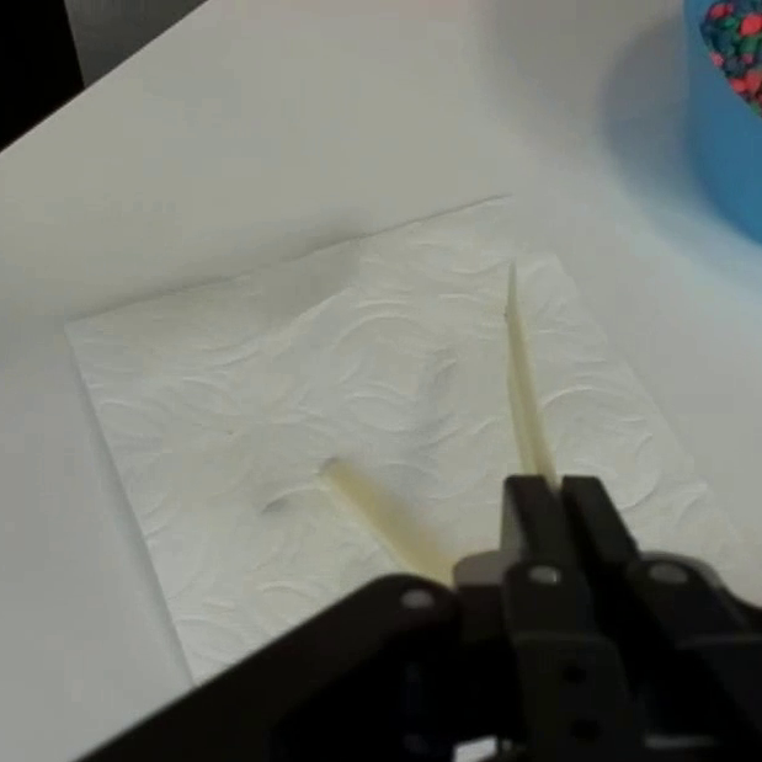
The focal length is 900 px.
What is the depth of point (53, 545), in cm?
27.5
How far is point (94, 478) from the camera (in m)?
0.286
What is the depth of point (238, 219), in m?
0.340
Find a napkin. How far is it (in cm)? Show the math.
Position in the image: (230, 420)
Edge pixels: (137, 526), (641, 384)
Size in the image = √((641 - 137)² + (526 - 384)²) = 524 px
True size ≈ 18.0 cm
Depth = focal length × true size / size in the image = 900 × 18.0 / 524 = 30.9 cm
